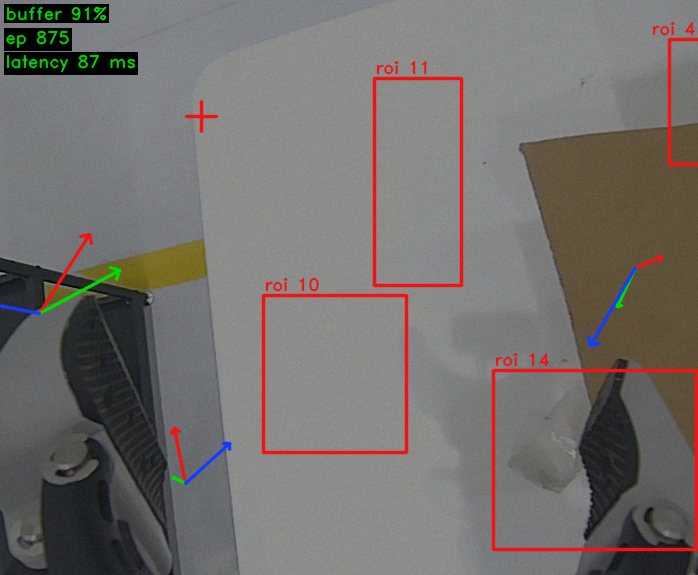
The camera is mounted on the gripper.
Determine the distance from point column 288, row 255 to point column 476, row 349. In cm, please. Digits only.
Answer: 20.1
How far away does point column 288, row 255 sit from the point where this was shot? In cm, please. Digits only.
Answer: 50.0
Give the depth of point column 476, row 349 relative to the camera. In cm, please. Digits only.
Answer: 44.3
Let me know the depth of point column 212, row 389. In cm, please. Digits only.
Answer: 114.9
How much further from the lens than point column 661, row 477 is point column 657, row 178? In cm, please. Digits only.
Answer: 17.1
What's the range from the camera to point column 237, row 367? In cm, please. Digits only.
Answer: 49.1
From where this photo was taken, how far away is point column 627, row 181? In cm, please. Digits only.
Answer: 26.0
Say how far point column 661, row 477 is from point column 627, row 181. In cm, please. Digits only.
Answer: 20.7
